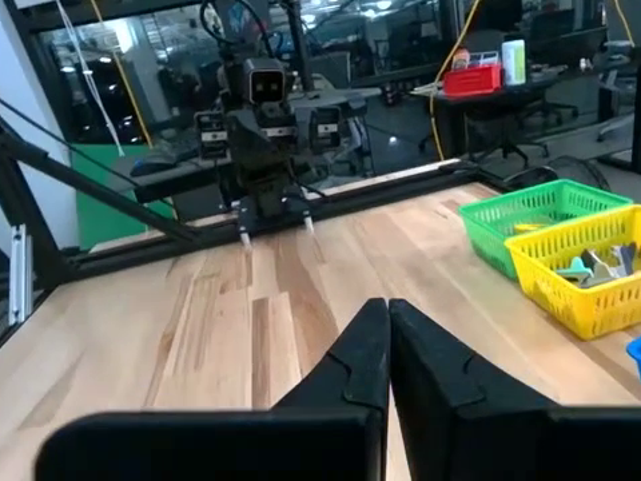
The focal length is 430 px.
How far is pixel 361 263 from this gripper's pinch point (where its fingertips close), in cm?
45.3

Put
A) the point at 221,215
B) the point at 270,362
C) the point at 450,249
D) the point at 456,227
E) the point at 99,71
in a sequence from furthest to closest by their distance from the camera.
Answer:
the point at 99,71, the point at 221,215, the point at 456,227, the point at 450,249, the point at 270,362

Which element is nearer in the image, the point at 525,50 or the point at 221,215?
the point at 221,215

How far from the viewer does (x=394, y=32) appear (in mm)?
3588

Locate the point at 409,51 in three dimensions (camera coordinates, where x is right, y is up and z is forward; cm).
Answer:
(76.5, 161.7, 362.8)

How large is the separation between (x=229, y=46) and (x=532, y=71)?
2461 mm

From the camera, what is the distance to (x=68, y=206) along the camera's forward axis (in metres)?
3.207

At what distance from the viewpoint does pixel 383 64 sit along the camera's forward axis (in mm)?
3653

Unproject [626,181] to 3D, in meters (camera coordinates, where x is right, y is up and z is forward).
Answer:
(2.142, 0.416, 2.839)

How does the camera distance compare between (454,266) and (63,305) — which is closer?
(454,266)

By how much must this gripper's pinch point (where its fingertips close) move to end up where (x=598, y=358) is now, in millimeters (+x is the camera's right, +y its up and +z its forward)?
(197, -73, 208)

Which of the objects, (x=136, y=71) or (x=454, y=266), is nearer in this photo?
(x=454, y=266)

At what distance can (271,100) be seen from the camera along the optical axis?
558 millimetres

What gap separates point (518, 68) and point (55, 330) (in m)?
2.504

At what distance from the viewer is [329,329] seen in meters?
0.440

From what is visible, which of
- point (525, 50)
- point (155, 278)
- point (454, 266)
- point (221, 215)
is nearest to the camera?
point (454, 266)

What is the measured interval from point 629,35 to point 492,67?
121.0 centimetres

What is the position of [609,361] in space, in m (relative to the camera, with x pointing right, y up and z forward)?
(0.221, -0.092, 0.311)

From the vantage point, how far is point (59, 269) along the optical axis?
2.344 ft

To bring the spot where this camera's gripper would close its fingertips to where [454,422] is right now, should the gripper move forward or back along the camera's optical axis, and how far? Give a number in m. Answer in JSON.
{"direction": "back", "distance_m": 0.051}

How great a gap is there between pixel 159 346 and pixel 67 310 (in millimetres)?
228

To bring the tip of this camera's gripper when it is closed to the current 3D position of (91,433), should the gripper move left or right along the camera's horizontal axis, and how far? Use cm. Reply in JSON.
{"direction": "left", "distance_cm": 3.7}

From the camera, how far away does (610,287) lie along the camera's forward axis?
1.003ft

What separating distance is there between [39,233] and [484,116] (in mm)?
3601

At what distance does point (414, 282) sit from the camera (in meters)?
0.486

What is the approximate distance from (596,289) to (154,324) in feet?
1.538

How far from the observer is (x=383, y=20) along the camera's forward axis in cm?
356.3
